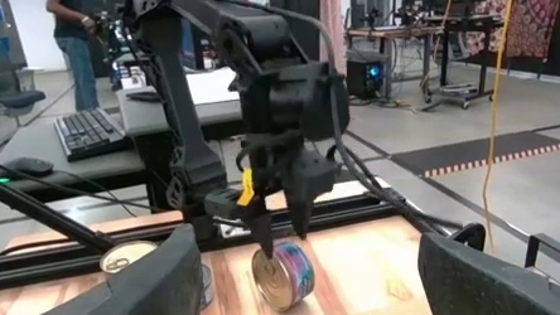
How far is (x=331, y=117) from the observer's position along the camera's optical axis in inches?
16.26

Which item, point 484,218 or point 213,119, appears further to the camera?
point 484,218

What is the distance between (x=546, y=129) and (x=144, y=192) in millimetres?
3915

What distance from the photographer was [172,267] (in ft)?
0.267

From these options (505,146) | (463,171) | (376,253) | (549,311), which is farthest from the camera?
(505,146)

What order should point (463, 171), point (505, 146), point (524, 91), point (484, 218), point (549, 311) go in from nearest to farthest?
1. point (549, 311)
2. point (484, 218)
3. point (463, 171)
4. point (505, 146)
5. point (524, 91)

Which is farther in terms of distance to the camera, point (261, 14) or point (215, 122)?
point (215, 122)

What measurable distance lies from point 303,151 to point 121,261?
0.342 m

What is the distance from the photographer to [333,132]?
0.417 metres

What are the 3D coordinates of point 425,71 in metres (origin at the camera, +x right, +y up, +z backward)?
(1.787, 1.056, -5.085)

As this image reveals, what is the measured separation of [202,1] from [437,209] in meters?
2.311

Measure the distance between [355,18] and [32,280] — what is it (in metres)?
5.151

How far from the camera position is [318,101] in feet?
1.325

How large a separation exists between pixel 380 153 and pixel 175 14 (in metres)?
3.023

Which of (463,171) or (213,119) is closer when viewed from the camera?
(213,119)

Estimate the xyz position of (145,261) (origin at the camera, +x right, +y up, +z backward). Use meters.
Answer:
(-0.028, -0.022, -0.085)

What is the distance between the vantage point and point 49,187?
32.96 inches

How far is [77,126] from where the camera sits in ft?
3.861

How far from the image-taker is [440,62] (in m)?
4.996

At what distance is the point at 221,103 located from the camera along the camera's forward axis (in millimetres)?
1067

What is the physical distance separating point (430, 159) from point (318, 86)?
306.3 cm

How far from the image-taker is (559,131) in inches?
143.33

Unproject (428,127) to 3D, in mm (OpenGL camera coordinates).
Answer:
(1444, 285, -4017)
